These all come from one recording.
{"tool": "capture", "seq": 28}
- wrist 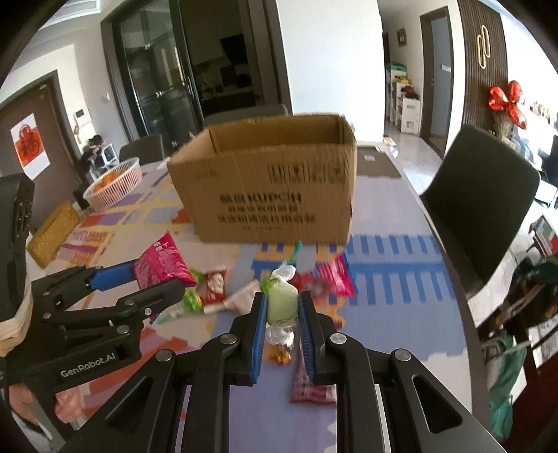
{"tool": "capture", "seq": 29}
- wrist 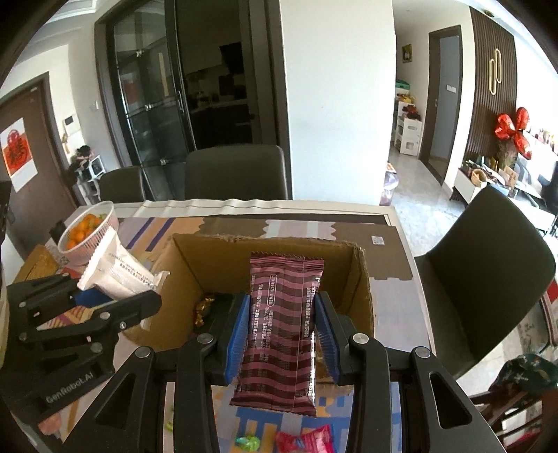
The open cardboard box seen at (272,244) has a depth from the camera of 24 cm.
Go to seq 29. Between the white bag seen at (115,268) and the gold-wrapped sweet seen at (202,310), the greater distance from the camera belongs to the gold-wrapped sweet.
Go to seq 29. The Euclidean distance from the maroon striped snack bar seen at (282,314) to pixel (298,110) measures 121 cm.
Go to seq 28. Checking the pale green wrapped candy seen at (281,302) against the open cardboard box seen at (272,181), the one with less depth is the pale green wrapped candy.
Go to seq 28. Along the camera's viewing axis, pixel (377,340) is 20 cm out.
